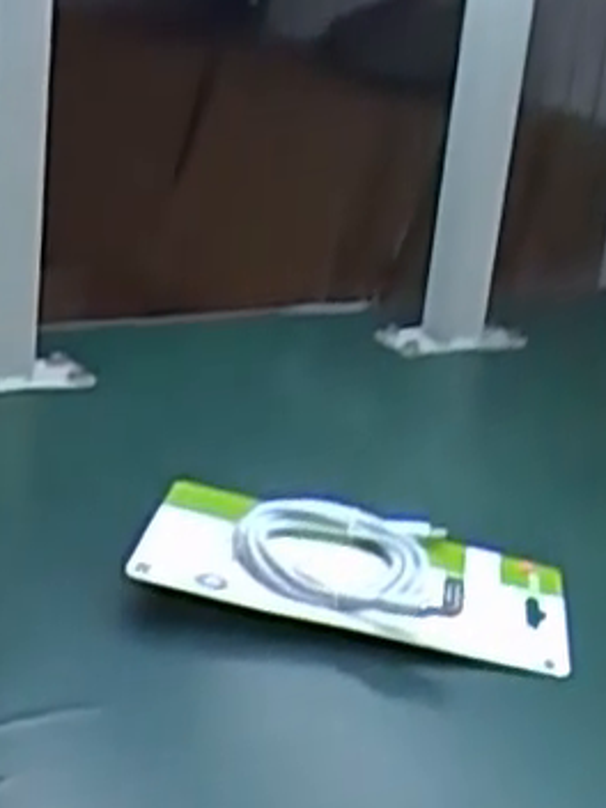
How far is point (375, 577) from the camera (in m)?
0.621
